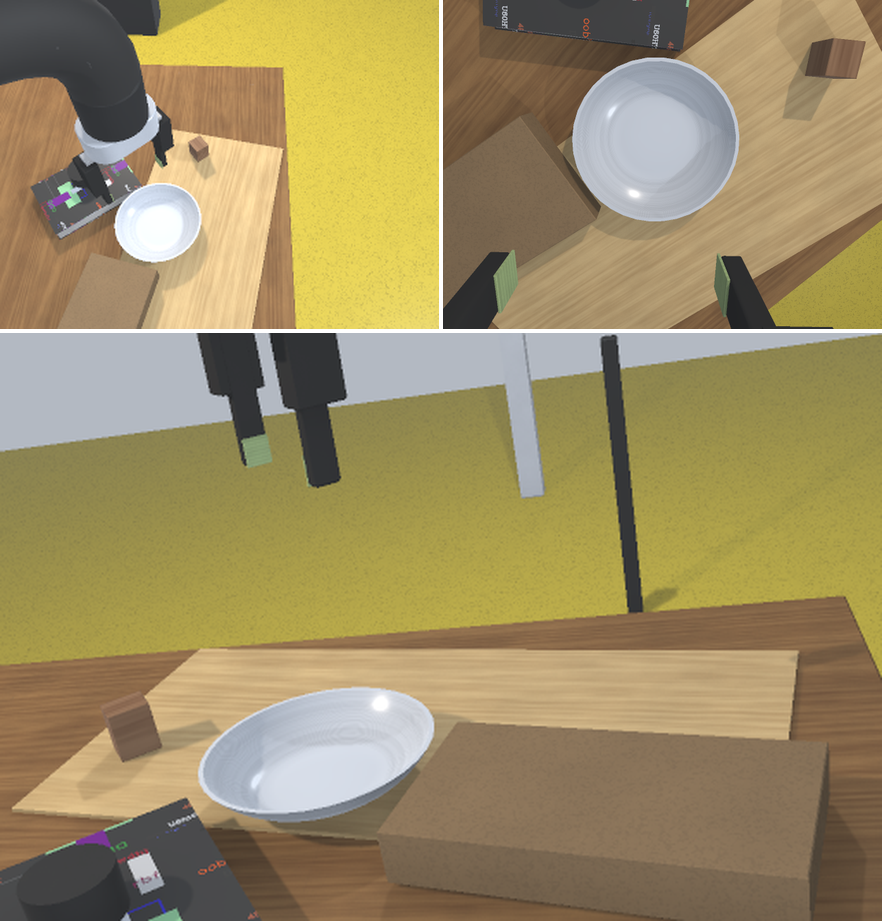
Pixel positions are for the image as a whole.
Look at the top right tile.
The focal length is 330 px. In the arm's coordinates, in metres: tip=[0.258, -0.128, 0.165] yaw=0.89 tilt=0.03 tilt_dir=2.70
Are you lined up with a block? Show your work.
Block: pixel (835, 58)
Going straight down, the gripper lands at: (634, 153)
Gap right in the picture ~ 0.165 m
Gap up in the picture ~ 0.091 m
Picture right, in the arm's axes = (cos(yaw), sin(yaw)) = (cos(0.89), sin(0.89)) = (0.629, 0.777)
Picture up, in the arm's axes = (-sin(yaw), cos(yaw)) = (-0.777, 0.629)
Move = gap right * picture right + gap up * picture up = 0.165 * (0.629, 0.777) + 0.091 * (-0.777, 0.629) = (0.033, 0.185) m
Target = tip + move = (0.258, -0.128) + (0.033, 0.185) = (0.291, 0.057) m
Length of the move = sqrt(0.033**2 + 0.185**2) = 0.188 m
Lined up (within 0.02 m)? 0.188 >= 0.02, so no
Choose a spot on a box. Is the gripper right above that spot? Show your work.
Box: pixel (477, 215)
Going straight down, the gripper lands at: (634, 153)
Gap right in the picture ~ -0.146 m
Gap up in the picture ~ -0.056 m
Picture right, in the arm's axes = (cos(yaw), sin(yaw)) = (cos(0.89), sin(0.89)) = (0.629, 0.777)
Picture up, in the arm's axes = (-sin(yaw), cos(yaw)) = (-0.777, 0.629)
Move = gap right * picture right + gap up * picture up = -0.146 * (0.629, 0.777) + (-0.056) * (-0.777, 0.629) = (-0.048, -0.149) m
Target = tip + move = (0.258, -0.128) + (-0.048, -0.149) = (0.210, -0.277) m
Length of the move = sqrt((-0.048)**2 + (-0.149)**2) = 0.157 m
Lined up (within 0.02 m)? 0.157 >= 0.02, so no
